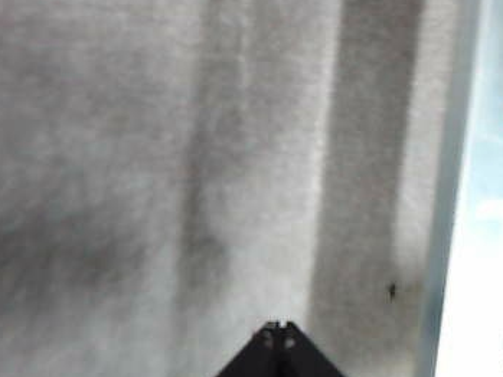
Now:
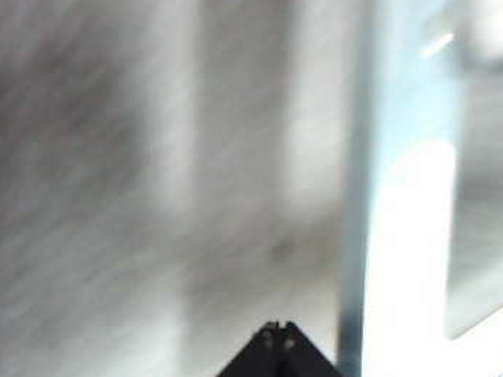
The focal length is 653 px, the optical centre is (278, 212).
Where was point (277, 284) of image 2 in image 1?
[391, 320]
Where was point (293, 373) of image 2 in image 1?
on the gripper
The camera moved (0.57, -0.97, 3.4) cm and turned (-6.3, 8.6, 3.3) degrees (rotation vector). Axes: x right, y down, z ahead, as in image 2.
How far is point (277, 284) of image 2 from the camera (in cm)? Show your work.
In image 1: (391, 320)
Lens distortion: small
Corrected for the turn = (391, 320) rotated by (6.3, -8.6, -3.3) degrees = (295, 242)
Parallax in y = 242 − 284 = -42 px
Pixels from centre = 242 − 212 = 30 px
Depth = (focal length × move down − pixels from centre × move ahead) / parallax = (653 × (-0.97) − 30 × 3.4) / (-42) = (-633.41 − 102) / (-42) = -735.41 / (-42) = 17.5 cm
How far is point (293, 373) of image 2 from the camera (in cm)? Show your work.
In image 1: it moves with the camera, so can't triangulate
Estimated depth ≈ 10.6 cm
